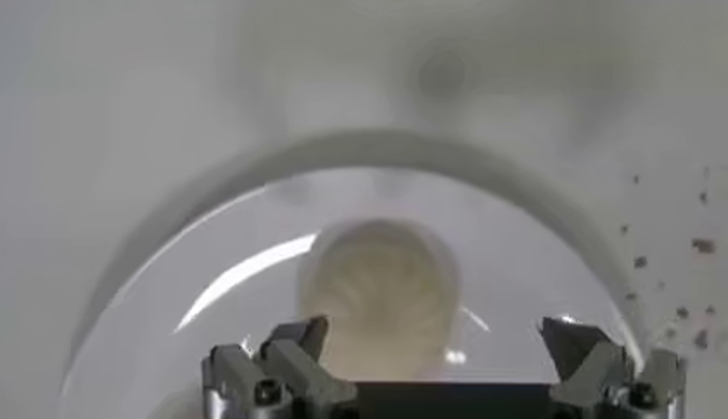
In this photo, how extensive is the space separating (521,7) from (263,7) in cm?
15.0

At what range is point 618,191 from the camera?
33.2 cm

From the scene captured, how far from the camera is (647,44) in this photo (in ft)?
1.096

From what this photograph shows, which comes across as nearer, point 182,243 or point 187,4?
point 182,243

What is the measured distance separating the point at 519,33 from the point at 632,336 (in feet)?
0.612

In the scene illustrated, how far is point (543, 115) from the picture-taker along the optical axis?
0.331 m

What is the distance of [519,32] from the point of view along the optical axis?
331 mm

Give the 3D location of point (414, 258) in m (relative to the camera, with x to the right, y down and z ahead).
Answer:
(0.027, 0.026, 0.306)

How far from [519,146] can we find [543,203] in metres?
0.036

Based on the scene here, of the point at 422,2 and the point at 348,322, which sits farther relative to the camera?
the point at 422,2

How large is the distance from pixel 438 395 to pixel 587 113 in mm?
231

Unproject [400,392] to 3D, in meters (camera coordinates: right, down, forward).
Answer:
(0.011, 0.052, 0.164)

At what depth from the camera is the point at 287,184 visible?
29.8 centimetres

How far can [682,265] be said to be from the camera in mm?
332

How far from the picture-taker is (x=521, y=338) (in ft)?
1.046

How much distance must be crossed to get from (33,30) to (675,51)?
369 mm

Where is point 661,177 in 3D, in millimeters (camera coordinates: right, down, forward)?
(180, -19, 333)

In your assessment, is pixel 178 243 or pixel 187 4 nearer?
pixel 178 243

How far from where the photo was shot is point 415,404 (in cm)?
15.8

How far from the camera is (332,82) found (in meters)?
0.326

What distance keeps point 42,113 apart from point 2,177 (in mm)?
39
